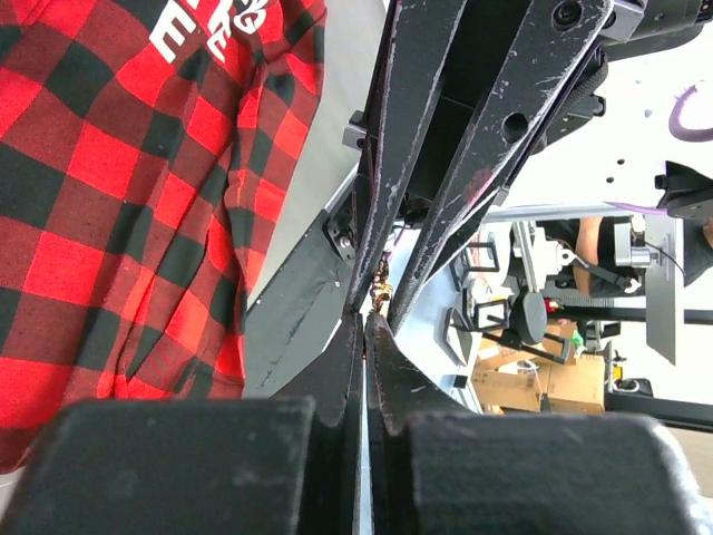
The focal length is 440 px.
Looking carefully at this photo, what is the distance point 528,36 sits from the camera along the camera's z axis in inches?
4.99

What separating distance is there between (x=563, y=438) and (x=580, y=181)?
454 millimetres

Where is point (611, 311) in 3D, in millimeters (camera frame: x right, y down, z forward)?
(2386, 414, 4141)

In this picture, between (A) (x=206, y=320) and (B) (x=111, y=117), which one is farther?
(A) (x=206, y=320)

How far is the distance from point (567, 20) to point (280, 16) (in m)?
0.38

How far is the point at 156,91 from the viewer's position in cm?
33.4

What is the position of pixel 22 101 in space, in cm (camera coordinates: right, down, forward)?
(-19.8, -9.7, 25.1)

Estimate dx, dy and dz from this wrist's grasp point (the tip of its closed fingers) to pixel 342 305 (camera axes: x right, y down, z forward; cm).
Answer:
(-2.5, 2.7, 39.2)

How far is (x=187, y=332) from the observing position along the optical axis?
34.5 cm

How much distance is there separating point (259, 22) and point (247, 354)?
0.32 metres

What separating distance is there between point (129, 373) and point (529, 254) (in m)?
1.32

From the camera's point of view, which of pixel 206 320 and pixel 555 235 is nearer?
pixel 206 320

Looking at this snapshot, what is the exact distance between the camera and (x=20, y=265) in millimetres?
259

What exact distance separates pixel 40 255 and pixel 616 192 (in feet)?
1.57

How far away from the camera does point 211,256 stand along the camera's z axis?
1.225ft

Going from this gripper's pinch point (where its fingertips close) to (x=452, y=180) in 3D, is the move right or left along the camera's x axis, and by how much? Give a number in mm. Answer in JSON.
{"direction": "right", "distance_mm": 28}

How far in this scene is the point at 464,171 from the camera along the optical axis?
0.460 ft

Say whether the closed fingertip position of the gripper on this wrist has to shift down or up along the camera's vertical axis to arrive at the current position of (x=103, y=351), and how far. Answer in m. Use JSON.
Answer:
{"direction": "down", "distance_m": 0.037}

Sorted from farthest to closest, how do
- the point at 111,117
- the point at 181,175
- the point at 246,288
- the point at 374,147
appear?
the point at 246,288 → the point at 181,175 → the point at 111,117 → the point at 374,147

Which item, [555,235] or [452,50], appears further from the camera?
[555,235]

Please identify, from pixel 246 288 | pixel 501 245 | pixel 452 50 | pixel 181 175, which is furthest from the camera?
pixel 501 245

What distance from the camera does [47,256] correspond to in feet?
0.89

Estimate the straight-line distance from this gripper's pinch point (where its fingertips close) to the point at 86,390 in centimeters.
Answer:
22.7

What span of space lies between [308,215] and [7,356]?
0.31 meters

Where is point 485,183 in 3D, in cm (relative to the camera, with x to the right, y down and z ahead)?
(4.0, -2.7, 14.0)

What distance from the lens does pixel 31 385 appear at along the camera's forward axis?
263mm

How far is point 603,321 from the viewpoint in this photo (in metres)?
4.42
